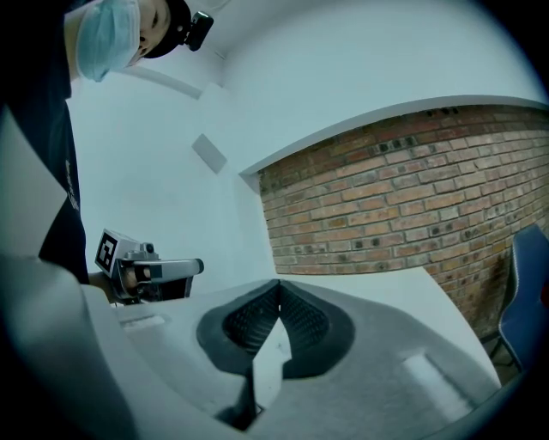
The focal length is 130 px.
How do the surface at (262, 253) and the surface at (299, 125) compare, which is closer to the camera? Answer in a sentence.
The surface at (299, 125) is in front.
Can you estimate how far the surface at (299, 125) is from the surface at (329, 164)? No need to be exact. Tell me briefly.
approx 9 inches
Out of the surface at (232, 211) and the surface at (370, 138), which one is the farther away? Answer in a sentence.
The surface at (232, 211) is more distant.
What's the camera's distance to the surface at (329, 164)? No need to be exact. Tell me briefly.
Depth: 24 inches.
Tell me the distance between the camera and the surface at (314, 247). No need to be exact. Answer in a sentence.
Its depth is about 27 inches.
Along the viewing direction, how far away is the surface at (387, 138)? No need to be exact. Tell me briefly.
17 inches or so.
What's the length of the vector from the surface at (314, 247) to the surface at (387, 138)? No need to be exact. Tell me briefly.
About 26 inches apart.
